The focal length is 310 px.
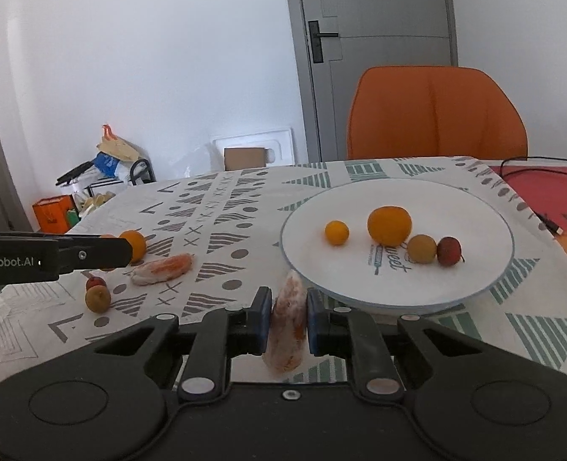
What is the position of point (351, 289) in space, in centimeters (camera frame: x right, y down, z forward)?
(5.6, 4.9, 25.2)

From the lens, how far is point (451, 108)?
67.9 cm

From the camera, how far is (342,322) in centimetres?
9.5

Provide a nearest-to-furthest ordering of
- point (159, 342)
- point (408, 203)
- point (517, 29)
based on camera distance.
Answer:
1. point (159, 342)
2. point (408, 203)
3. point (517, 29)

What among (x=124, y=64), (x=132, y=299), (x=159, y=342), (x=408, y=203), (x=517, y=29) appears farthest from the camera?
(x=124, y=64)

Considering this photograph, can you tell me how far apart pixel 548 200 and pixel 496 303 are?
0.850ft

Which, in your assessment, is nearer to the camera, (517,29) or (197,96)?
(517,29)

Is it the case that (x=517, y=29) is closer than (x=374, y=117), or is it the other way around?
(x=374, y=117)

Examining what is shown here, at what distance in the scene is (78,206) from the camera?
1904 mm

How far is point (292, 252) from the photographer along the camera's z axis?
26.2cm

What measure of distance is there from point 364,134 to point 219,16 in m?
1.308

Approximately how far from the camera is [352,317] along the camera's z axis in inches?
3.65

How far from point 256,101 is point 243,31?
1.337ft

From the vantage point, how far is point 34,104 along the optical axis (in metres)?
1.731

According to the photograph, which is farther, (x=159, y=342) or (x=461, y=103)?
(x=461, y=103)

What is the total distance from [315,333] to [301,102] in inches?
66.11

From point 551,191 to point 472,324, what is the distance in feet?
1.083

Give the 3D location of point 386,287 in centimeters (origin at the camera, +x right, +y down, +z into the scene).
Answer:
(8.4, 4.7, 24.7)

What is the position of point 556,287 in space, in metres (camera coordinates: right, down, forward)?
(0.236, 0.052, 0.195)

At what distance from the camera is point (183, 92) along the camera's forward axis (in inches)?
64.89

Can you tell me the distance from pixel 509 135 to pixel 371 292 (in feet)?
2.178

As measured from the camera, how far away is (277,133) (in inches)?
66.81

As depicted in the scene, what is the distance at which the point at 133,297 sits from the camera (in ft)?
0.940
